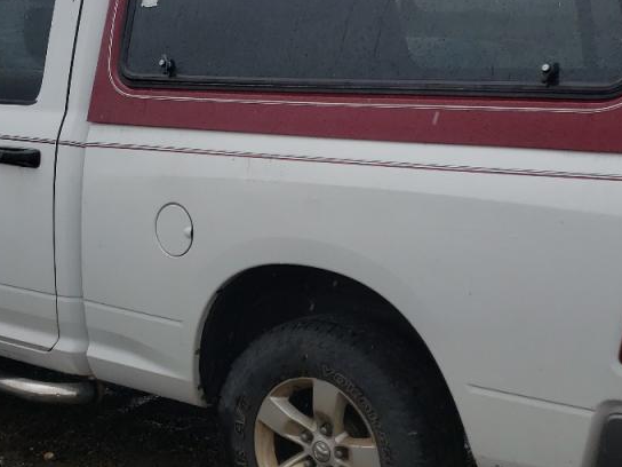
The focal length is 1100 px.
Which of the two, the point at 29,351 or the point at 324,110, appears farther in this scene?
the point at 29,351

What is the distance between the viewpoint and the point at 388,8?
10.7 feet

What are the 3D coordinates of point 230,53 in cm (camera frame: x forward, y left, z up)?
(358, 26, 58)

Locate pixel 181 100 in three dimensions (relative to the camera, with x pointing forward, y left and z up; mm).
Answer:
(3607, 427, 437)

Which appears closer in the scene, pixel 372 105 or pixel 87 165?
pixel 372 105

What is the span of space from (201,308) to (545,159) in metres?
1.26

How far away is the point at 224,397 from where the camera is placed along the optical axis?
3.57 metres

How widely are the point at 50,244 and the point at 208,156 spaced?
2.60 feet

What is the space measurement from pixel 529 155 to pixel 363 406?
89 centimetres

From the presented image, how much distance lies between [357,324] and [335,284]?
167 millimetres

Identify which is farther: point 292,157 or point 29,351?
point 29,351

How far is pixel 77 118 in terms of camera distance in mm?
3862

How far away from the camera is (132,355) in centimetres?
384

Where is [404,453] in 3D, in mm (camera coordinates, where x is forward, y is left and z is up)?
(3161, -267, -634)

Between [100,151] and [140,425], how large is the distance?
1535 mm

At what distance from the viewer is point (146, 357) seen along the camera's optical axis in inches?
149

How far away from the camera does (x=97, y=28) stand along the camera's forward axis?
390 cm

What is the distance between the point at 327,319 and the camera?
3360 millimetres

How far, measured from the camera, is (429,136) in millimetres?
3045

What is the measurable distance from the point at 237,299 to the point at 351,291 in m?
0.45

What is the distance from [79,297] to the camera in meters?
3.89
